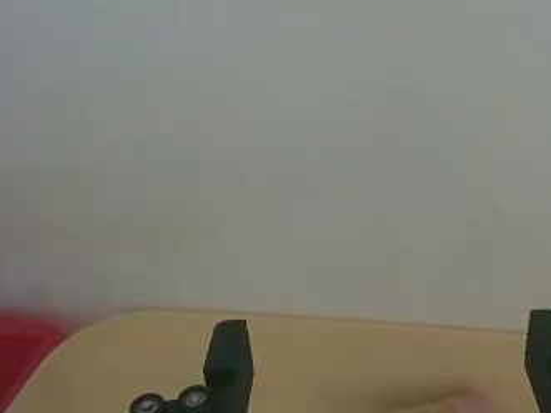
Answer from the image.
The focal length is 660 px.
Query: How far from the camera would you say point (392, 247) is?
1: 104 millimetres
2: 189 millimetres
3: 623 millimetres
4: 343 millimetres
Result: 4
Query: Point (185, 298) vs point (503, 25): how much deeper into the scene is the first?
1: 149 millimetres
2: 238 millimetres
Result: 1
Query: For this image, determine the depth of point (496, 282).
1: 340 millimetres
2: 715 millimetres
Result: 1
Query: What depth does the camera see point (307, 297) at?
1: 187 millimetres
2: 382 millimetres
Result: 2
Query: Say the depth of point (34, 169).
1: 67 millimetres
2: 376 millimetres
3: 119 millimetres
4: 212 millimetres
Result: 2
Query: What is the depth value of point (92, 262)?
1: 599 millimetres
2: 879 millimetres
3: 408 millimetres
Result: 3
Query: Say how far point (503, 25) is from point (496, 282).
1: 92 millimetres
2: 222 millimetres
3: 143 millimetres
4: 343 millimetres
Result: 3
